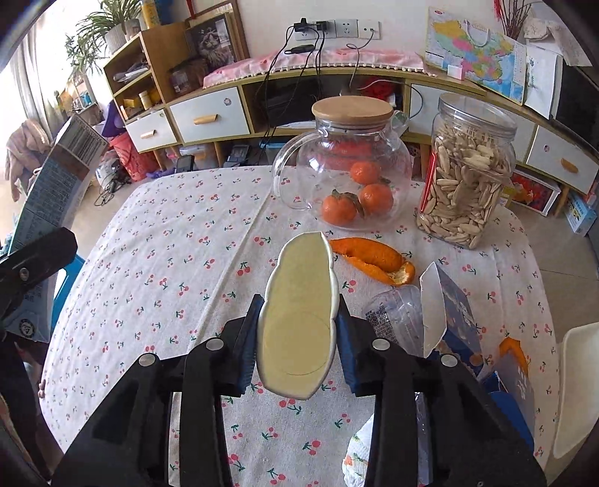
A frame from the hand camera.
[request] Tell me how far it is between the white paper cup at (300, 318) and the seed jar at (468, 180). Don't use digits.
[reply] eight inches
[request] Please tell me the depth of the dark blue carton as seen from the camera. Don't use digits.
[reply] five inches
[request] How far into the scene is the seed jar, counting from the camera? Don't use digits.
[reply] seven inches
